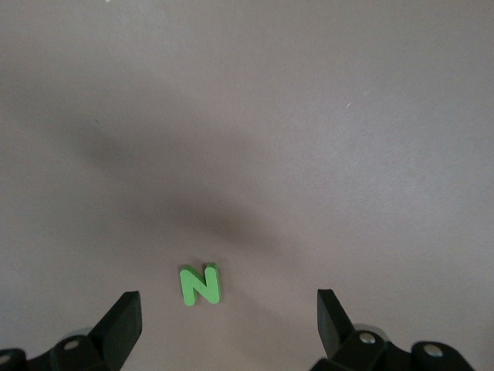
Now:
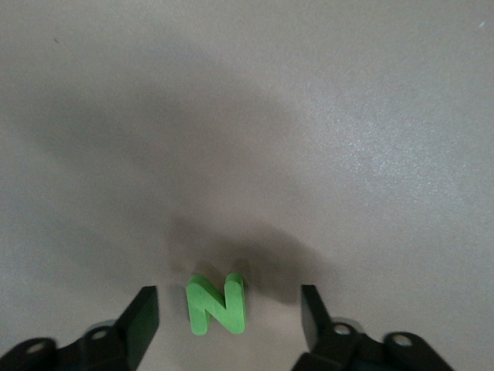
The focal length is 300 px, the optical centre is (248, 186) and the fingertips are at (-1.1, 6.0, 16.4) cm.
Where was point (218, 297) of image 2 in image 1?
[201, 278]
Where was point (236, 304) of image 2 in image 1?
[213, 283]
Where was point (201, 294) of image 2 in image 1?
[190, 277]
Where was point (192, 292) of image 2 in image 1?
[184, 276]
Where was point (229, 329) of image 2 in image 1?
[209, 300]
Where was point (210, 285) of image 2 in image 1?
[195, 271]
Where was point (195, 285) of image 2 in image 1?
[185, 271]
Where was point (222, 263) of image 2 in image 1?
[204, 254]
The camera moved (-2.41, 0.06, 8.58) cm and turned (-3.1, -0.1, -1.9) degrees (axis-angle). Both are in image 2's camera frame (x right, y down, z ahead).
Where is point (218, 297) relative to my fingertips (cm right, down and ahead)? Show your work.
Match in image 1: (201, 278)
Lens distortion: small
Without the rotation = (201, 278) rotated by (3.1, 0.1, 1.9) degrees = (200, 259)
Shift in y = 259 - 297 = -38 px
Pixels from centre = 259 - 186 = 73 px
Depth = (focal length · move down - pixels from centre · move ahead) / shift = (300 · 0.06 - 73 · 8.58) / (-38) = (18 - 626.34) / (-38) = -608.34 / (-38) = 16.0 cm
Right of the camera = (x - centre x) · depth / focal length = (218 - 248) · 16.0 / 300 = -1.6 cm
Down from the camera = (y - centre y) · depth / focal length = (297 - 186) · 16.0 / 300 = 5.9 cm
Offset = (right, down, depth) - fingertips = (-1.6, 5.9, 16.0) - (-1.1, 6.0, 16.4) = (-0.5, -0.1, -0.4) cm
Between the fingers? yes
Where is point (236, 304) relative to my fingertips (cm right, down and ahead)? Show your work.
Match in image 1: (213, 283)
Lens distortion: small
Without the rotation = (213, 283) rotated by (3.1, 0.1, 1.9) degrees = (211, 264)
Shift in y = 264 - 304 = -40 px
Pixels from centre = 264 - 186 = 78 px
Depth = (focal length · move down - pixels from centre · move ahead) / shift = (300 · 0.06 - 78 · 8.58) / (-40) = (18 - 669.24) / (-40) = -651.24 / (-40) = 16.3 cm
Right of the camera = (x - centre x) · depth / focal length = (236 - 248) · 16.3 / 300 = -0.7 cm
Down from the camera = (y - centre y) · depth / focal length = (304 - 186) · 16.3 / 300 = 6.4 cm
Offset = (right, down, depth) - fingertips = (-0.7, 6.4, 16.3) - (-1.1, 6.0, 16.4) = (0.4, 0.4, -0.1) cm
Between the fingers? yes
